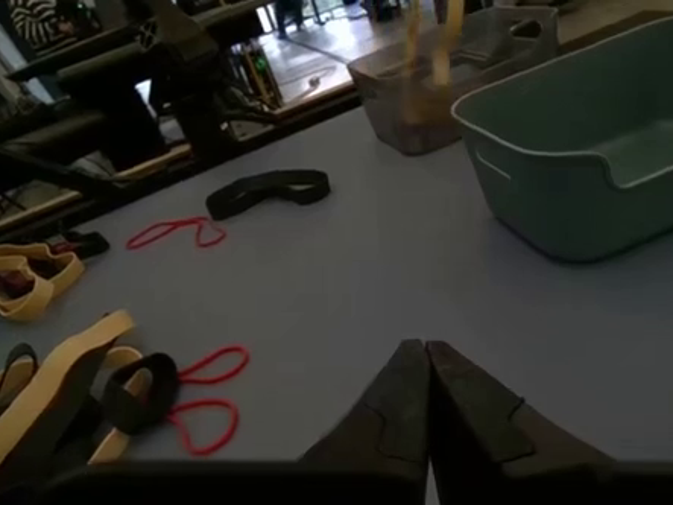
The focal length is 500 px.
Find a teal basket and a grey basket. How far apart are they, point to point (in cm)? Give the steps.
Teal basket: at (652, 127), depth ≈ 38.7 cm
Grey basket: at (432, 130), depth ≈ 48.8 cm
Gap in the image plane ≈ 16.6 cm
Depth gap = 48.8 - 38.7 = 10.1 cm
Straight-line distance = √(gap in the image plane² + depth gap²) = √(16.6² + 10.1²) = 19.4 cm
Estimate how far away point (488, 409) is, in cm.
7.2
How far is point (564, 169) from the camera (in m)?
0.24
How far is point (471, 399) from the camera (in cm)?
7.6
